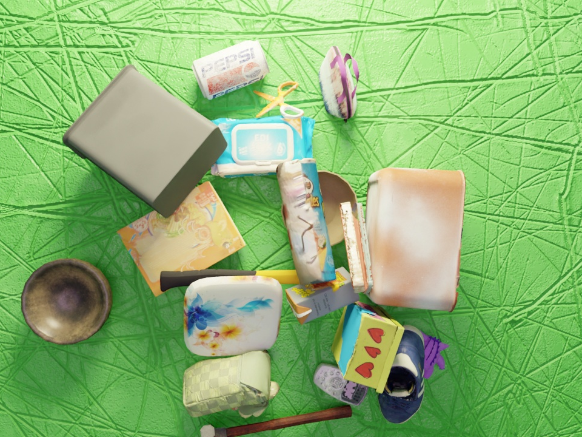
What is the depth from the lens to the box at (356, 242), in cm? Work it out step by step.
Edge pixels: (350, 202), (364, 293)
Actual size across the line of sight ≈ 16.8 cm
Size in pixels = √((364 - 350)² + (293 - 202)²) = 92 px
Focal length ≈ 560 px
Distance from the camera = focal length · actual size / size in pixels = 560 · 16.8 / 92 = 102.3 cm
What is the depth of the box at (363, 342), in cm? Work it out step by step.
Edge pixels: (377, 306), (351, 381)
Actual size across the line of sight ≈ 14.7 cm
Size in pixels = √((377 - 351)² + (381 - 306)²) = 79 px
Distance from the camera = focal length · actual size / size in pixels = 560 · 14.7 / 79 = 104.2 cm
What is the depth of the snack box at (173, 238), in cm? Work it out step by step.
Edge pixels: (136, 266), (230, 214)
Actual size across the line of sight ≈ 20.7 cm
Size in pixels = √((230 - 136)² + (266 - 214)²) = 107 px
Distance from the camera = focal length · actual size / size in pixels = 560 · 20.7 / 107 = 108.3 cm
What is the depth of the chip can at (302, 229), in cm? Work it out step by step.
Edge pixels: (294, 160), (315, 283)
Actual size across the line of sight ≈ 23.0 cm
Size in pixels = √((315 - 294)² + (283 - 160)²) = 125 px
Distance from the camera = focal length · actual size / size in pixels = 560 · 23.0 / 125 = 103.0 cm
